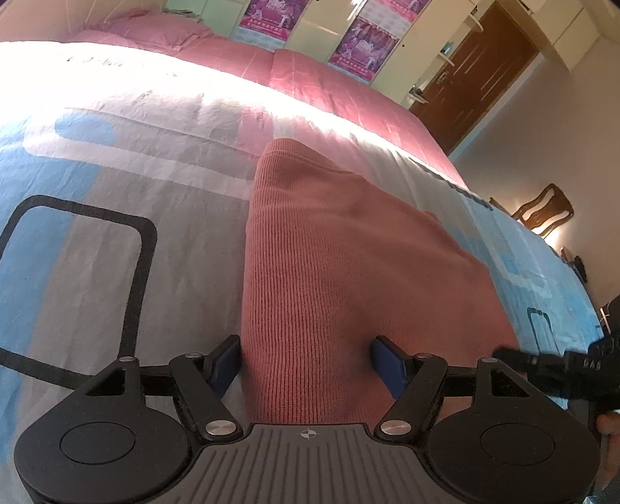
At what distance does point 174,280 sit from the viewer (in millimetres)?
144

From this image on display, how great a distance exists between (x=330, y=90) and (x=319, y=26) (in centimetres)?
110.4

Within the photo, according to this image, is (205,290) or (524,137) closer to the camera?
(205,290)

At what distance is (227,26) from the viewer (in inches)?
64.68

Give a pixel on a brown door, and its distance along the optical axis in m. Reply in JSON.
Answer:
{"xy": [480, 70], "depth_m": 2.366}

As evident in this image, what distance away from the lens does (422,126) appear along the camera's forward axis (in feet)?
5.466

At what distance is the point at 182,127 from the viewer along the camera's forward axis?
219mm

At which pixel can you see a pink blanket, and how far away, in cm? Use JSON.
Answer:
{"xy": [309, 78], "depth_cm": 117.3}

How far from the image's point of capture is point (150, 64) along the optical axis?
0.858 ft

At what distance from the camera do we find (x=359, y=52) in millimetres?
1954

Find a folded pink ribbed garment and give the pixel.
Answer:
[349, 253]

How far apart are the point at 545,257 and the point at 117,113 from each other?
2.682 feet

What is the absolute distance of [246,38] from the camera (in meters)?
1.748

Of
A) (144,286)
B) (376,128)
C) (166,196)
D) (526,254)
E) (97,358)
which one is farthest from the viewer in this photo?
(376,128)

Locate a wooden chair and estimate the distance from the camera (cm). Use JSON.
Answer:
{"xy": [544, 210], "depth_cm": 212.7}

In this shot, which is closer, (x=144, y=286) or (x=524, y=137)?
(x=144, y=286)

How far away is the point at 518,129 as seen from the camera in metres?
2.477

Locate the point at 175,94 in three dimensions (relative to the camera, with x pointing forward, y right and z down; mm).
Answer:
(244, -129, -155)

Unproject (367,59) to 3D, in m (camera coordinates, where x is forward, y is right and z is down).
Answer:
(2.006, 0.449, -1.530)

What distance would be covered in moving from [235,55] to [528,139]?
2854 mm

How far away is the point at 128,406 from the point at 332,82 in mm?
1521
